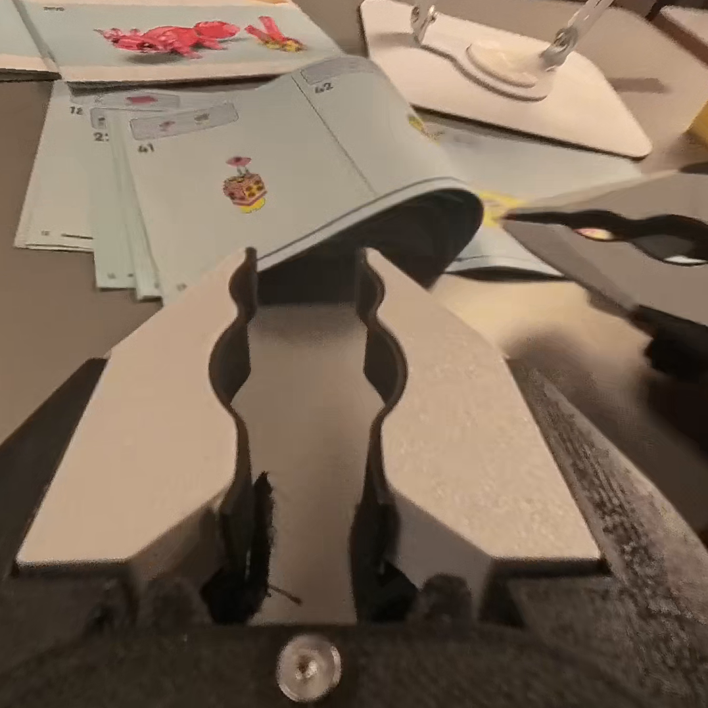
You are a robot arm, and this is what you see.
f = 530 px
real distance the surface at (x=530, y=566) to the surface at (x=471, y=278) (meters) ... 0.216
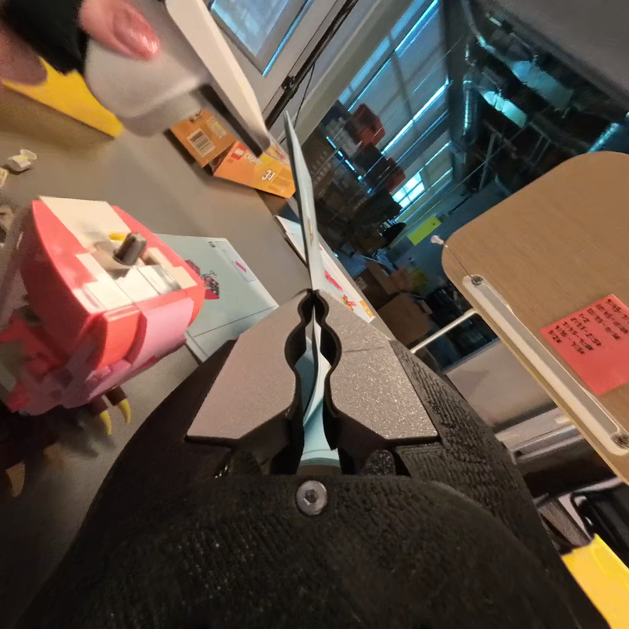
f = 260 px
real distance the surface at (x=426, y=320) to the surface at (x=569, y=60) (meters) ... 2.244
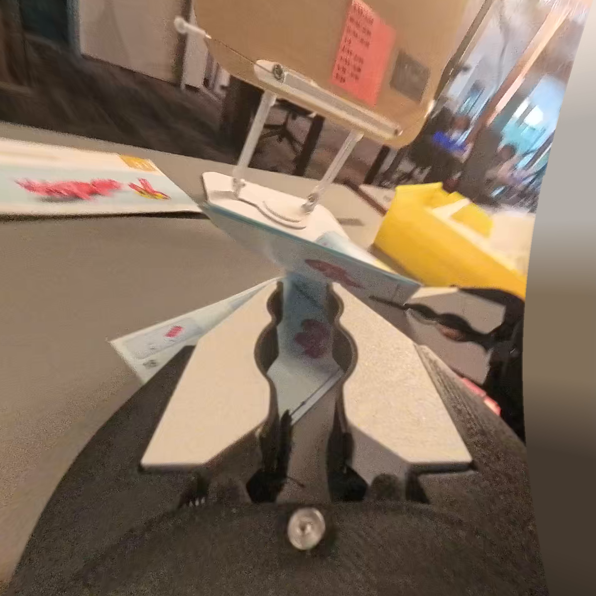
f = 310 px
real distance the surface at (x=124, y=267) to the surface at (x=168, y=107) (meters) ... 3.263
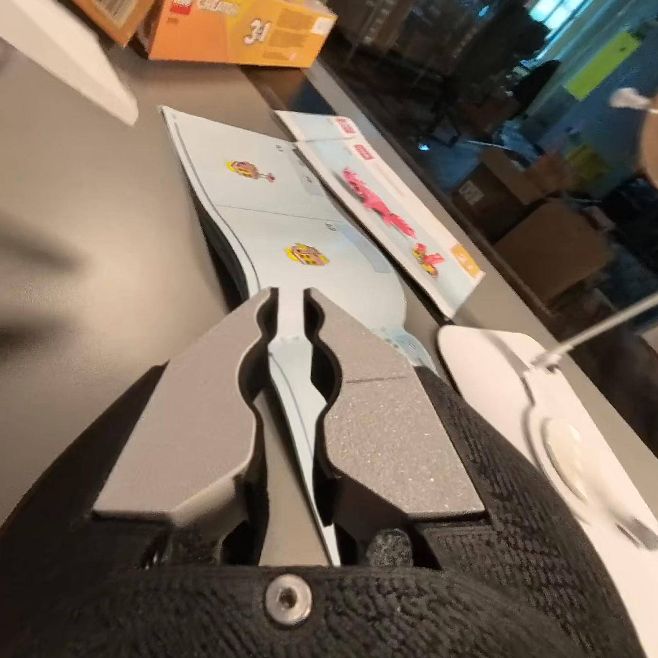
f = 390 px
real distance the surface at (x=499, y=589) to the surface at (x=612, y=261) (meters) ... 4.422
